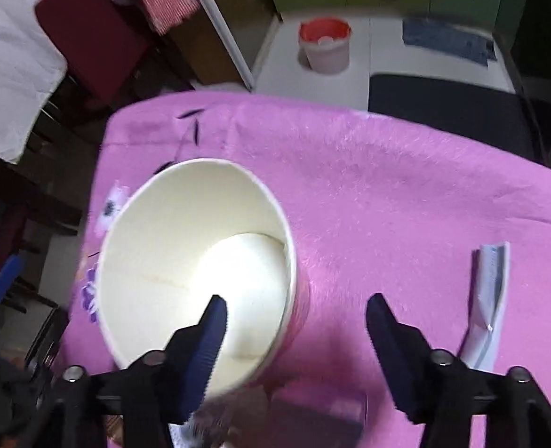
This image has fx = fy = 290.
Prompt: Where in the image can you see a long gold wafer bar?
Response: I can't spot any long gold wafer bar.

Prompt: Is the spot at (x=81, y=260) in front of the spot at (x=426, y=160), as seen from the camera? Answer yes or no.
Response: no

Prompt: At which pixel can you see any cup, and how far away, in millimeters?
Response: (x=182, y=249), 232 mm

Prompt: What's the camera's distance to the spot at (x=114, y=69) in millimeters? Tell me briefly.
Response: The spot at (x=114, y=69) sits about 953 mm away.

